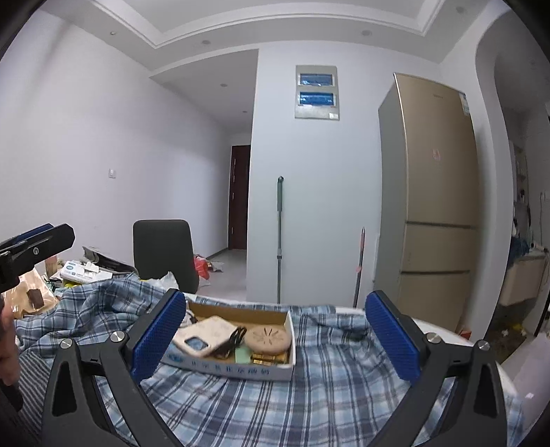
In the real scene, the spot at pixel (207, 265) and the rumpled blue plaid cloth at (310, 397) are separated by 257 centimeters, point to point.
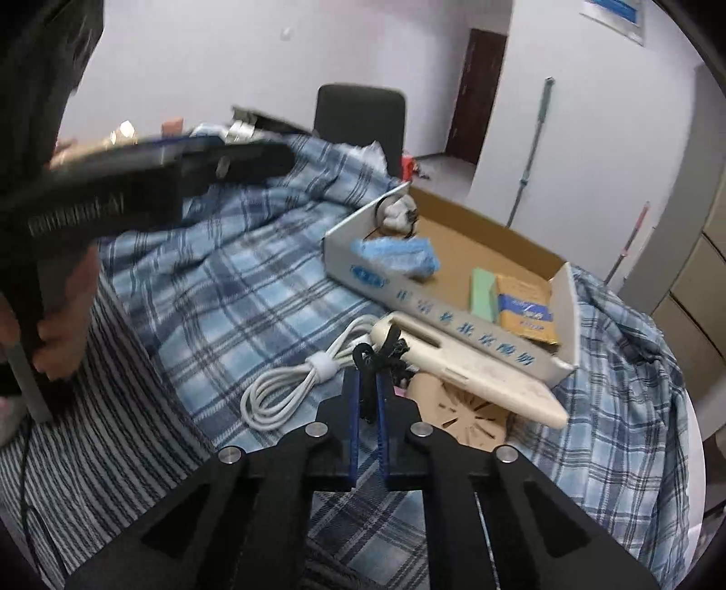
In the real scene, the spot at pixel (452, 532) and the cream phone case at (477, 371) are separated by 13 centimeters, point to point.
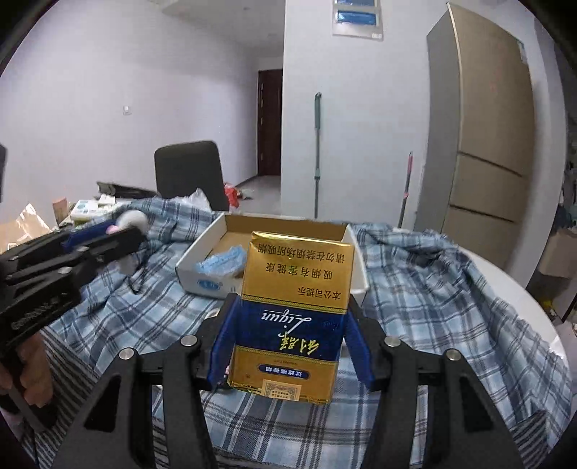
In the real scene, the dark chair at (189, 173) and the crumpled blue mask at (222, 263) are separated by 91 centimeters, point to point.
